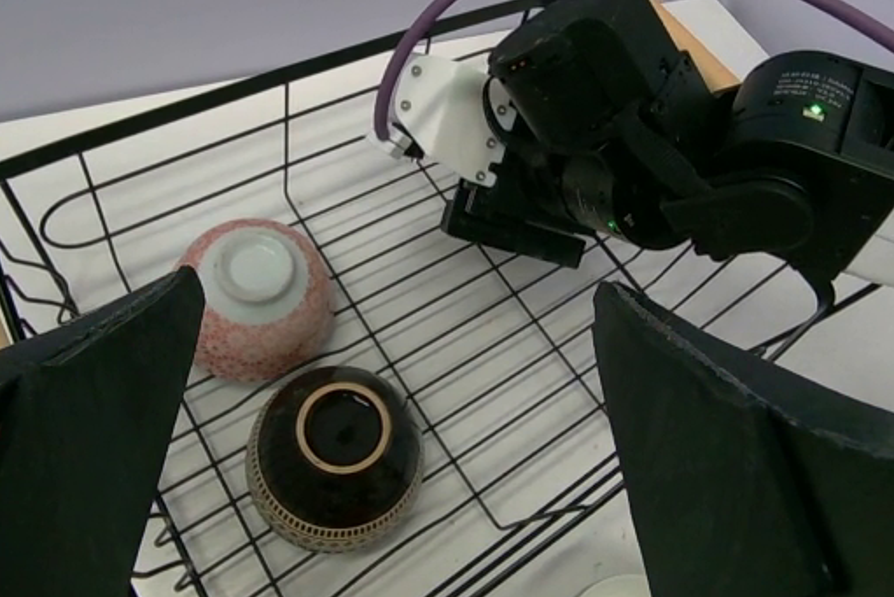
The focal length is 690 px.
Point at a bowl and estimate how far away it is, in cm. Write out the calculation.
Location: (333, 450)
Opposite edges: (335, 368), (335, 550)
Span in pixels = 550 − 368 = 182 px
Actual span ≈ 10.2 cm
Distance = focal length × actual span ÷ span in pixels = 690 × 10.2 ÷ 182 = 38.7 cm
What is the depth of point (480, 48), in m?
0.714
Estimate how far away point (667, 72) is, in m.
0.293
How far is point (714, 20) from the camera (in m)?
0.836
